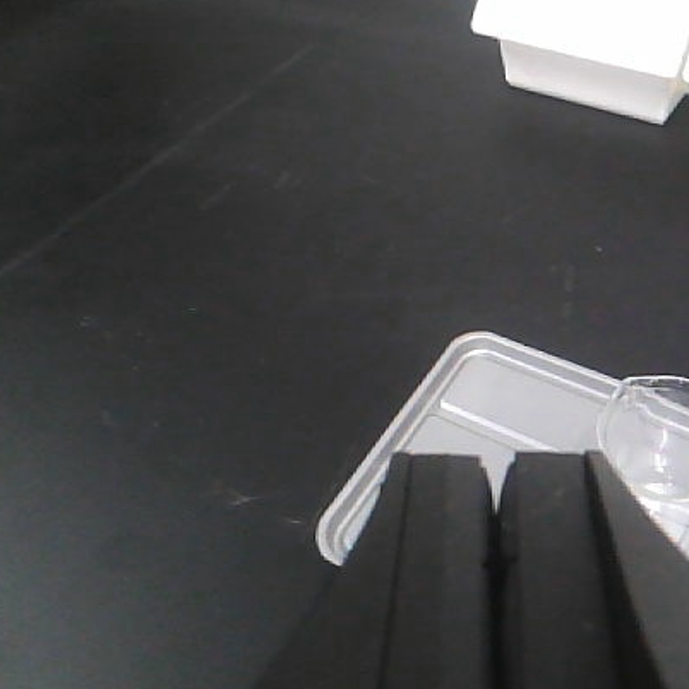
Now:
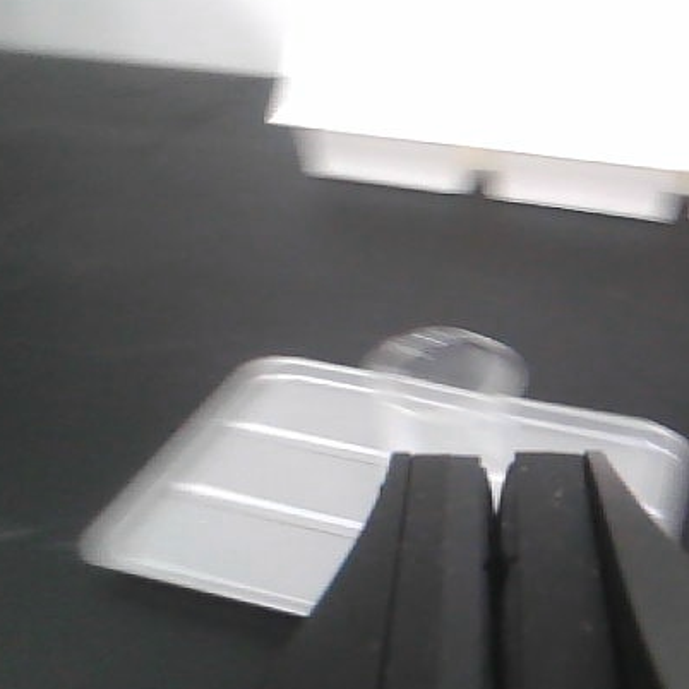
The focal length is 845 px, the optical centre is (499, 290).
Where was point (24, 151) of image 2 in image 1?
[211, 24]
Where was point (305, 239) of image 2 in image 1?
[501, 172]
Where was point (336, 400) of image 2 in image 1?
[542, 393]
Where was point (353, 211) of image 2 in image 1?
[551, 139]
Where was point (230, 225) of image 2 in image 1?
[423, 145]
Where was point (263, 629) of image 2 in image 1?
hidden
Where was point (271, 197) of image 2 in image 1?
[463, 112]
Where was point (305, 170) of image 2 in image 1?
[498, 76]
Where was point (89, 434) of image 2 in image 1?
[304, 398]
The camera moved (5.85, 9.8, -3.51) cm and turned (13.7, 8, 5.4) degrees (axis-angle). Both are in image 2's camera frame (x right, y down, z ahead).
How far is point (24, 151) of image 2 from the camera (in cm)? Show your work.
In image 1: (211, 24)
Lens distortion: small
Without the rotation = (211, 24) rotated by (-13.7, -8, -5.4) degrees = (72, 259)
Parallax in y = 259 - 151 = 108 px
Pixels from centre = 259 - 290 = -31 px
Depth = (focal length * move down - pixels from centre * move ahead) / parallax = (845 * 9.8 - (-31) * (-3.51)) / 108 = (8281 - 108.81) / 108 = 8172.19 / 108 = 75.7 cm
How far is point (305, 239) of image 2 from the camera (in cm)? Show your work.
In image 1: (501, 172)
Lens distortion: small
Without the rotation = (501, 172) rotated by (-13.7, -8, -5.4) degrees = (381, 381)
Parallax in y = 381 - 239 = 142 px
Pixels from centre = 381 - 290 = 91 px
Depth = (focal length * move down - pixels from centre * move ahead) / parallax = (845 * 9.8 - 91 * (-3.51)) / 142 = (8281 - (-319.41)) / 142 = 8600.41 / 142 = 60.6 cm
